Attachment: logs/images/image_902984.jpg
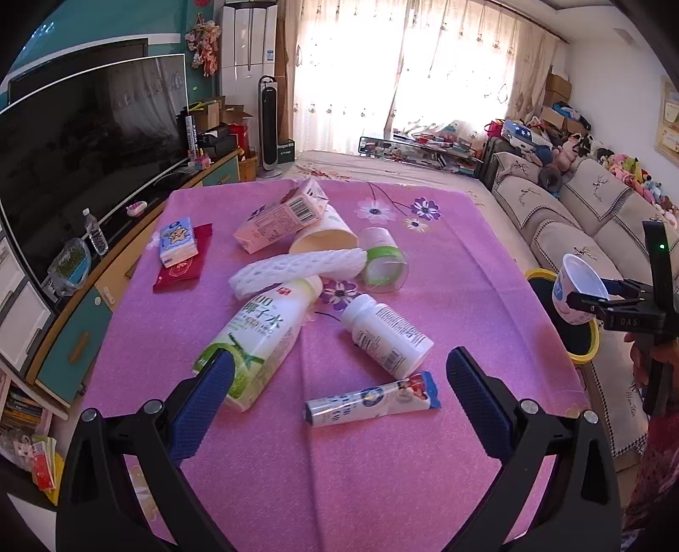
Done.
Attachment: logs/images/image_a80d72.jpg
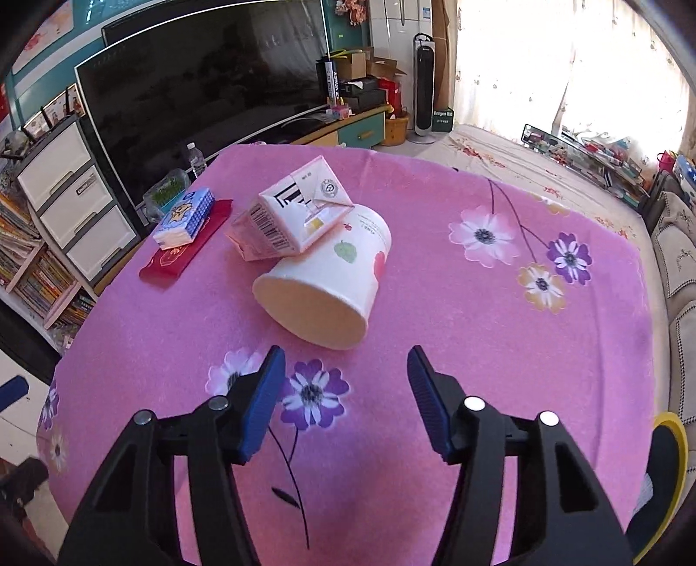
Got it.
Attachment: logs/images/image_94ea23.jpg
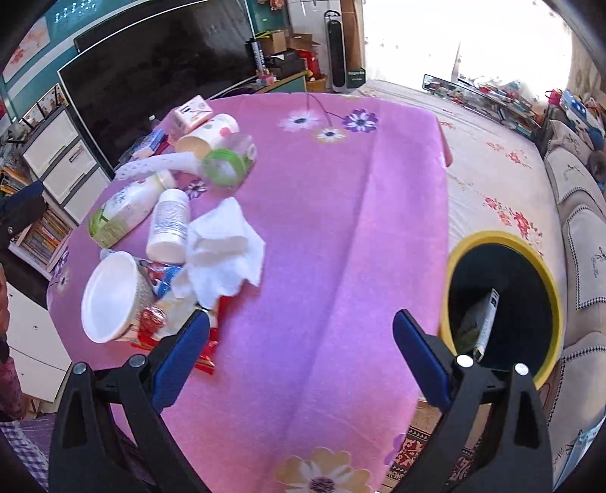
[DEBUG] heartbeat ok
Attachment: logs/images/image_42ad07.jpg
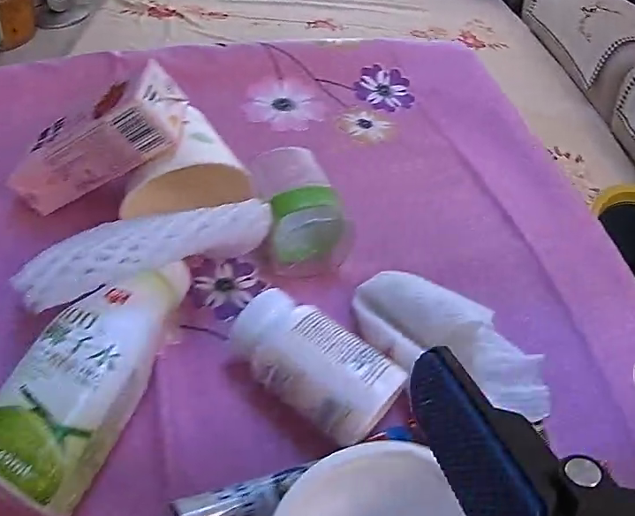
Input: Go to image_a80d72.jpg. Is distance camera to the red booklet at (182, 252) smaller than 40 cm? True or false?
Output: True
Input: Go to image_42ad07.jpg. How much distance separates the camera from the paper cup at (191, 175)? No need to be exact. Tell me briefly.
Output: That's 30 cm.
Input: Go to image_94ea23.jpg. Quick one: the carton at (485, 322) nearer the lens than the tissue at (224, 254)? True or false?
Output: False
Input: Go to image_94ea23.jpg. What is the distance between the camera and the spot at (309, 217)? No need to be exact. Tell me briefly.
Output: Roughly 24 cm.
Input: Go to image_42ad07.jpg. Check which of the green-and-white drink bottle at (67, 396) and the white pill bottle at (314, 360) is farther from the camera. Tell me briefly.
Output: Farther: the white pill bottle
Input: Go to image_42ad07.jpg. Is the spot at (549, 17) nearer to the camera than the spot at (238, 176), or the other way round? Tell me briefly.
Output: The spot at (238, 176), I think.
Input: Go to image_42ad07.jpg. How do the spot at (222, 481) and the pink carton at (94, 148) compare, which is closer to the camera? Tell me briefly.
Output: The spot at (222, 481) is closest.
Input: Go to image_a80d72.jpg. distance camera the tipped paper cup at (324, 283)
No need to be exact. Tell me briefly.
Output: Approximately 13 cm.
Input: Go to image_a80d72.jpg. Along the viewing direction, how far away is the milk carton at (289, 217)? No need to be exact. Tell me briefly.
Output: 13 cm or so.
